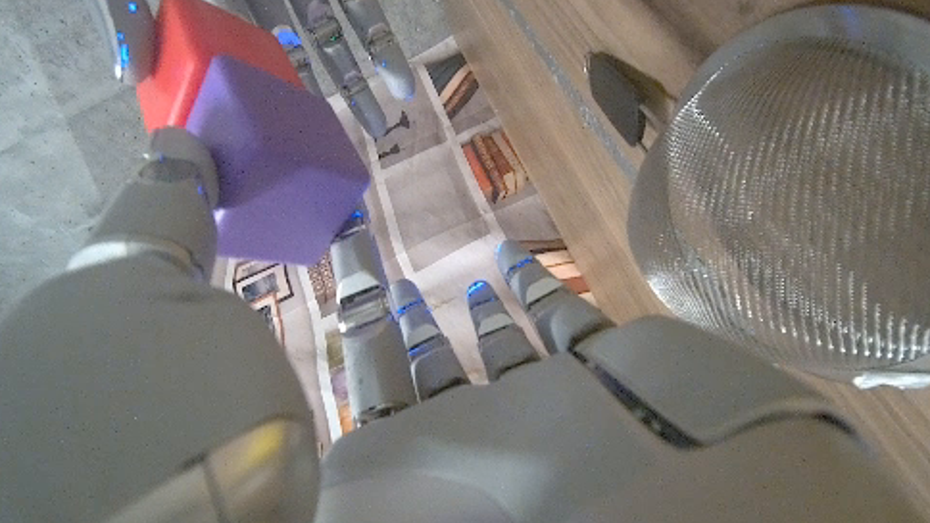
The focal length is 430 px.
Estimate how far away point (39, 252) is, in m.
0.979
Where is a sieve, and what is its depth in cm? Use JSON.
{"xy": [842, 220], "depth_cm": 13.4}
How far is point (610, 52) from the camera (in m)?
0.296
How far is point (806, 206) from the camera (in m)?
0.139
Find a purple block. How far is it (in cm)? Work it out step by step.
Location: (291, 170)
Opposite edges: (232, 257), (303, 89)
Apparent size = sqrt((303 - 232)^2 + (257 - 89)^2) = 182 px
Real size: about 5.4 cm
Depth = focal length * real size / apparent size = 430 * 5.4 / 182 = 12.8 cm
